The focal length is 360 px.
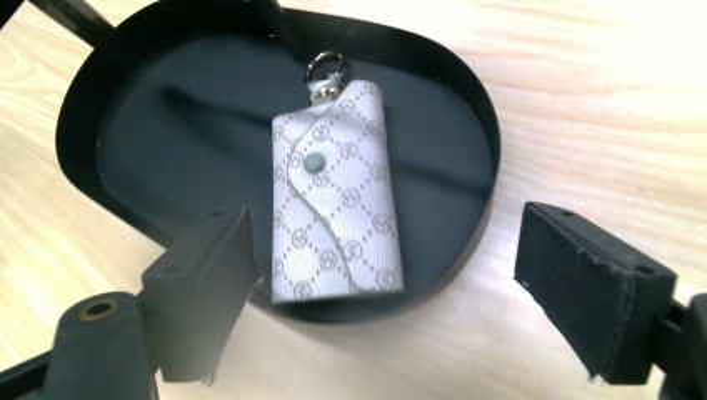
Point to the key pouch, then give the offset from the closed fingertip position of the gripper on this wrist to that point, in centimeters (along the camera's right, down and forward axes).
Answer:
(337, 192), offset (-1.6, -1.0, 5.3)

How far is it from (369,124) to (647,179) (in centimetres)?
12.5

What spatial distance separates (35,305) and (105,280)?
0.058m

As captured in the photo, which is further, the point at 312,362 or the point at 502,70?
the point at 502,70

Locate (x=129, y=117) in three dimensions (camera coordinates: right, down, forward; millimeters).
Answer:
(-169, -62, 272)

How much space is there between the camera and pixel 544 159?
17.2 cm

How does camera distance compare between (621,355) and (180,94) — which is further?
(180,94)

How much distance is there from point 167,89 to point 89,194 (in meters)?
0.093

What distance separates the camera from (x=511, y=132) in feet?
0.593

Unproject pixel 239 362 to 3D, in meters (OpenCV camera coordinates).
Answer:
(-0.058, 0.083, 0.183)

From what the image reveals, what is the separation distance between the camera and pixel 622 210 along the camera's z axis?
154mm

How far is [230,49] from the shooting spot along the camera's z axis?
26.2 centimetres

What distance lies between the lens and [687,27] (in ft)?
0.563

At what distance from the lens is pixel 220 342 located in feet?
0.257

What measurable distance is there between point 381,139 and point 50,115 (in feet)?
0.989

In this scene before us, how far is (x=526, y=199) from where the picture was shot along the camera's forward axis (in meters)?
0.168

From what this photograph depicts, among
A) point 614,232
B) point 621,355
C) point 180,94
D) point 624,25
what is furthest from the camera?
point 180,94

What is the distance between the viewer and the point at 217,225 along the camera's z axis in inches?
3.35
